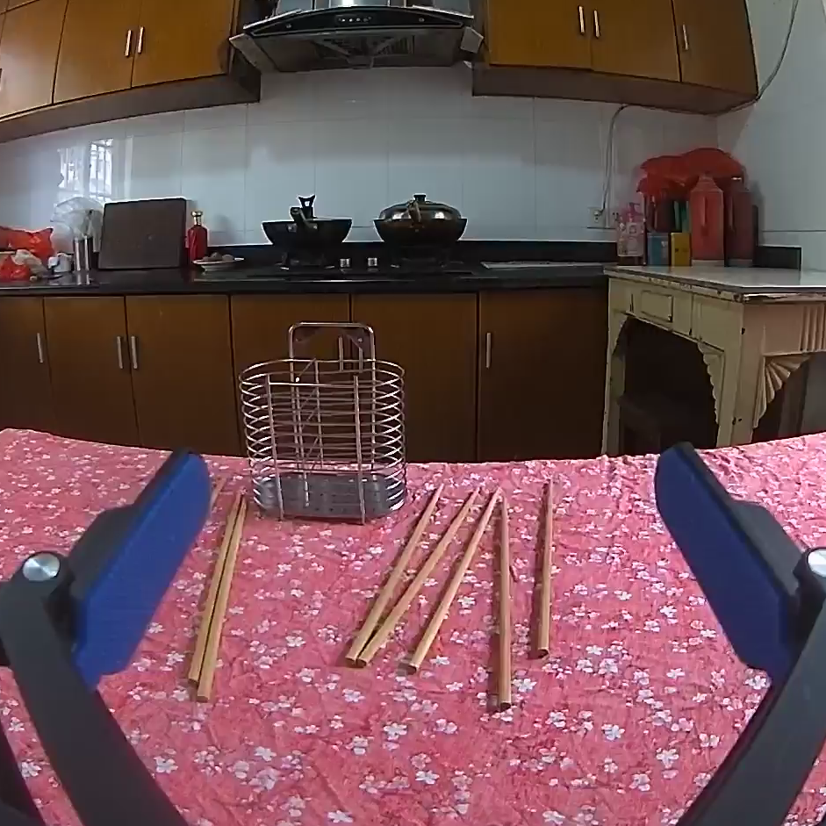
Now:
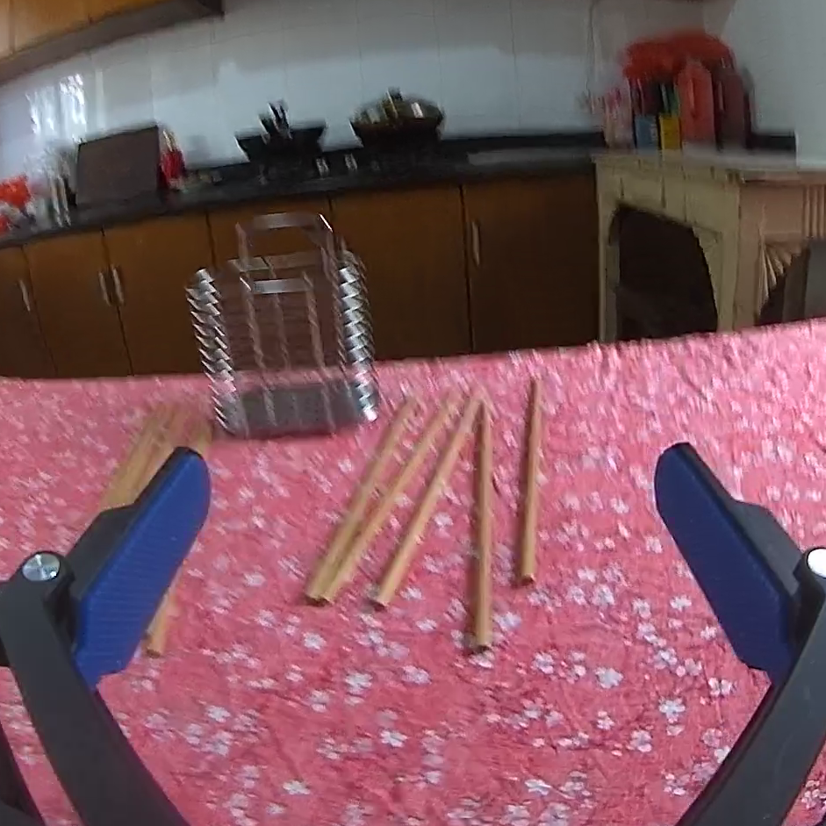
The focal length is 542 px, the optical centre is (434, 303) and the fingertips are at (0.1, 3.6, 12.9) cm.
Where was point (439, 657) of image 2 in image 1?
[466, 712]
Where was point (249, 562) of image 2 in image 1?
[290, 627]
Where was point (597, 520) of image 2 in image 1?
[602, 606]
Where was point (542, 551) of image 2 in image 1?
[555, 630]
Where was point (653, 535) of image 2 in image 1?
[652, 619]
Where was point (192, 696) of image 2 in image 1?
[240, 738]
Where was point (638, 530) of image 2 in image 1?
[639, 615]
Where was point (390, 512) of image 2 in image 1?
[418, 592]
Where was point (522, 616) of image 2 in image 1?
[538, 682]
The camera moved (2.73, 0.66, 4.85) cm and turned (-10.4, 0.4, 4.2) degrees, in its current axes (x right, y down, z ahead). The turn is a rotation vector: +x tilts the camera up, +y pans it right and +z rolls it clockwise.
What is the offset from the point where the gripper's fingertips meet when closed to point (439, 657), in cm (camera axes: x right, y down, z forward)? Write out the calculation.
In image 1: (466, 712)
Lens distortion: too large to triangulate
Depth ≈ 21.1 cm
Right of the camera ≈ 0.2 cm
Down from the camera ≈ 16.3 cm
Offset = (right, down, depth) - fingertips = (0.2, 16.3, 21.1) - (0.1, 3.6, 12.9) = (0.1, 12.7, 8.2) cm
If I closed now, would that point be between the fingertips? no
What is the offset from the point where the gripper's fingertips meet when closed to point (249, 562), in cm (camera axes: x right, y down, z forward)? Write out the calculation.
In image 1: (290, 627)
Lens distortion: too large to triangulate
Depth ≈ 27.7 cm
Right of the camera ≈ -10.8 cm
Down from the camera ≈ 15.1 cm
Offset = (right, down, depth) - fingertips = (-10.8, 15.1, 27.7) - (0.1, 3.6, 12.9) = (-10.9, 11.5, 14.8) cm
If I closed now, would that point be between the fingertips? no
